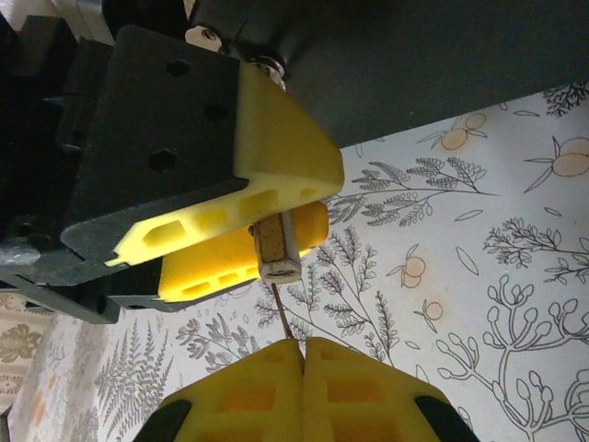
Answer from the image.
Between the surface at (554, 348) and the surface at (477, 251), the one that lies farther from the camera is the surface at (477, 251).
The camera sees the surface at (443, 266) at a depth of 14.3 centimetres.
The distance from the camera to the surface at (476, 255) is 13.5 centimetres.
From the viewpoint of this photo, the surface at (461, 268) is 13.7 centimetres away.
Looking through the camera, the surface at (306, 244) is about 12.7 centimetres away.
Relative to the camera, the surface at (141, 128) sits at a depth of 7.9 centimetres.
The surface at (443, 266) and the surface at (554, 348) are 4.5 centimetres apart.
